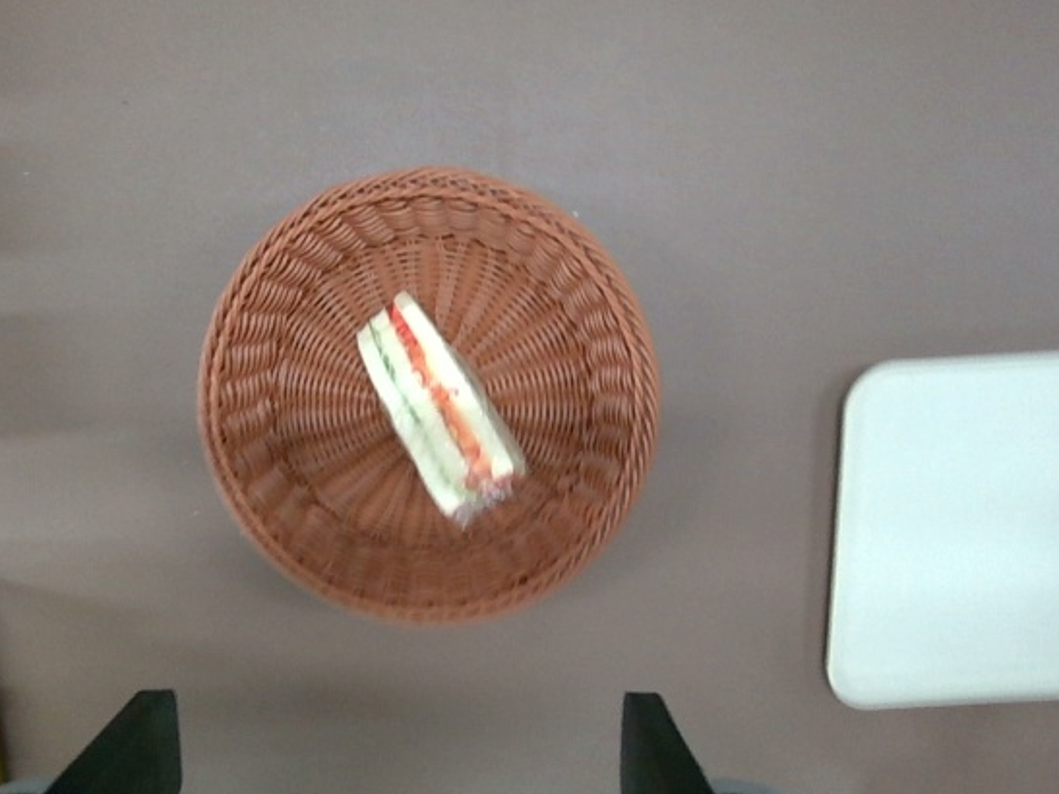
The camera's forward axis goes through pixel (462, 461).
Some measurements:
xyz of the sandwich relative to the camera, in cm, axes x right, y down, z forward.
(-1.3, -3.0, 43.9)
